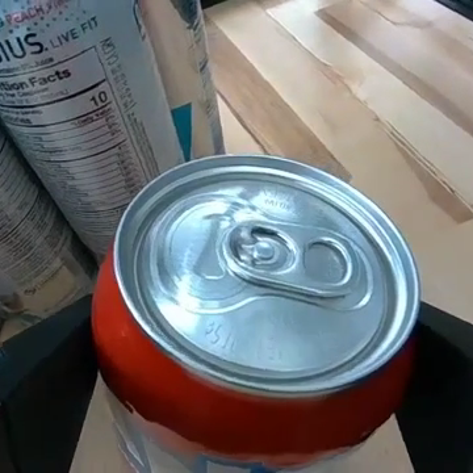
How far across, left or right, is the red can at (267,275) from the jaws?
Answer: 0.5 cm right
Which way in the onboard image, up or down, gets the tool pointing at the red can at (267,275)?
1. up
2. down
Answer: 1.
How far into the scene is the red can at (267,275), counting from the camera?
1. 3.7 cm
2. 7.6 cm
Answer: 2.
